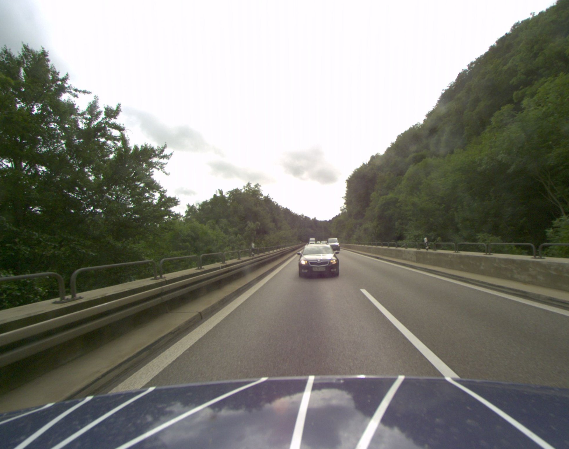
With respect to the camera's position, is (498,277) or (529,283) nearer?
(529,283)

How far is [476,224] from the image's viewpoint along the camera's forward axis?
55.1 ft

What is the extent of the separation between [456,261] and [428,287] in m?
2.83

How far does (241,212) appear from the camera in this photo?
59.4 m

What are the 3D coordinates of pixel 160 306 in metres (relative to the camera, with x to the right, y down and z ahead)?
(-2.32, 1.56, 5.22)

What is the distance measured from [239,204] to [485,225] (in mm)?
48032

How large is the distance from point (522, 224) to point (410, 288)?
12.9 m

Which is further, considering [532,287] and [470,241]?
[470,241]

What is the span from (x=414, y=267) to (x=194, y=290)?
11057 mm

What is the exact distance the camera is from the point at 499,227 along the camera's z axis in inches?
638

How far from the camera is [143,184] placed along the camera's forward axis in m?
15.3

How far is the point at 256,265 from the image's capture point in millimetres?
13421

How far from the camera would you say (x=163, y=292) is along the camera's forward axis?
221 inches

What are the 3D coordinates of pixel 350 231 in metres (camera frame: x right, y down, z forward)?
(18.15, 1.86, 70.49)

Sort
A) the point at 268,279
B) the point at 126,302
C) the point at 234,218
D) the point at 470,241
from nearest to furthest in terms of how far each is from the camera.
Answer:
1. the point at 126,302
2. the point at 268,279
3. the point at 470,241
4. the point at 234,218

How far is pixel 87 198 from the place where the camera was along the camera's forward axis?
35.1 feet

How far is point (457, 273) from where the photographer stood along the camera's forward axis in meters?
9.91

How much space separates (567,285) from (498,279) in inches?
91.7

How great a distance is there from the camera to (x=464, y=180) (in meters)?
21.8

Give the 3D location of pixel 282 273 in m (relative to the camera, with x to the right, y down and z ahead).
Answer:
(-0.07, 2.62, 13.98)

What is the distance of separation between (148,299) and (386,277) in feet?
29.6

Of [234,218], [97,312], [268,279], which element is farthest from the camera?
[234,218]

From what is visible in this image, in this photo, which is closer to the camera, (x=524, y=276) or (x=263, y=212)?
(x=524, y=276)
